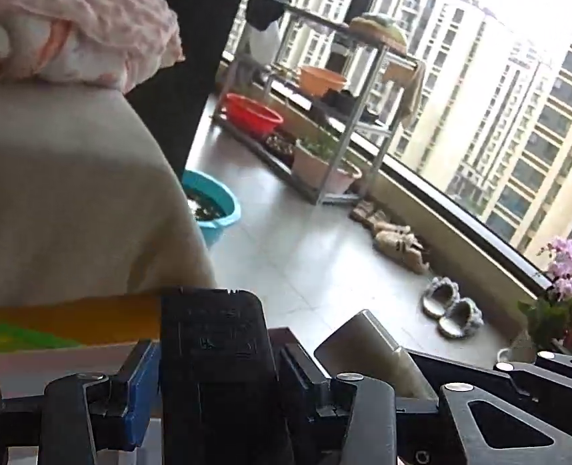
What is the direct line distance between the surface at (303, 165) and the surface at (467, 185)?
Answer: 0.78 metres
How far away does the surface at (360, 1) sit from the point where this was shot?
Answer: 2.40 metres
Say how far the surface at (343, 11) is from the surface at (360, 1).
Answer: 0.17 metres
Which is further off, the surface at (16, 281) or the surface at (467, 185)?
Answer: the surface at (467, 185)
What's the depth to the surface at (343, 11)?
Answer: 2.55 metres
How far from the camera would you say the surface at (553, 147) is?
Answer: 1.99 metres
